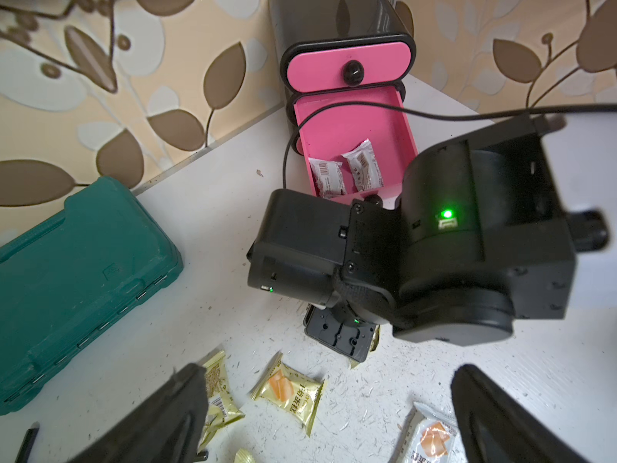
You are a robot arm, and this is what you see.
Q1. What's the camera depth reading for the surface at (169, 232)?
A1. 0.432m

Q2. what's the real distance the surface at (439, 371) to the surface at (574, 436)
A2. 0.157m

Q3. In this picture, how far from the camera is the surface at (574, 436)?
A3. 0.269m

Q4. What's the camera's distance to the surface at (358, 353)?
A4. 0.259m

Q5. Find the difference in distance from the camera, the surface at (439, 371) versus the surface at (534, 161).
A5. 0.212m

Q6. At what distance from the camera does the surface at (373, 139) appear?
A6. 0.431m

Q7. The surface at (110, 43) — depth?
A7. 0.361m

